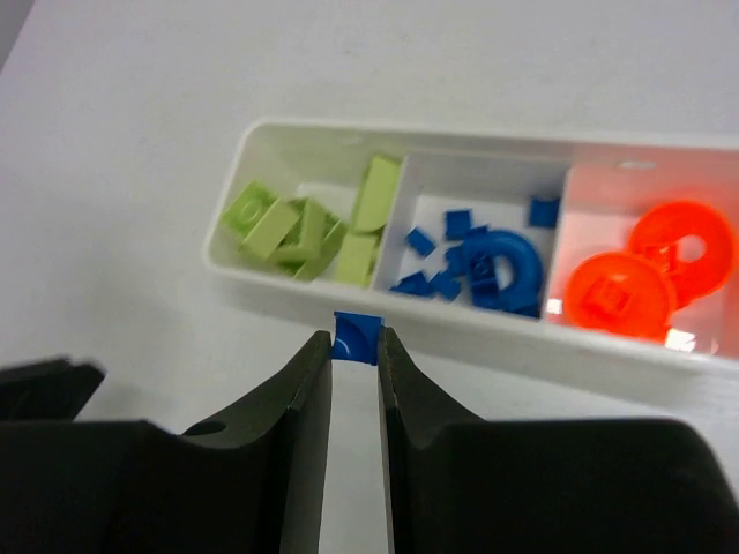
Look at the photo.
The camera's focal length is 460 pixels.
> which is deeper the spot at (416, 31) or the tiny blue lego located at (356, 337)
spot at (416, 31)
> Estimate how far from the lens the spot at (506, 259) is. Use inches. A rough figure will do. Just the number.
10
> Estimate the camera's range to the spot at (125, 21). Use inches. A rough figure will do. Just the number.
18
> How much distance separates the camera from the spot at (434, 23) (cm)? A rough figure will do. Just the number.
33
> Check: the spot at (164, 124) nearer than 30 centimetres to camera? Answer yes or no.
No.
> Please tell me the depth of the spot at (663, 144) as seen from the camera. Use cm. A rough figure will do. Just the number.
19
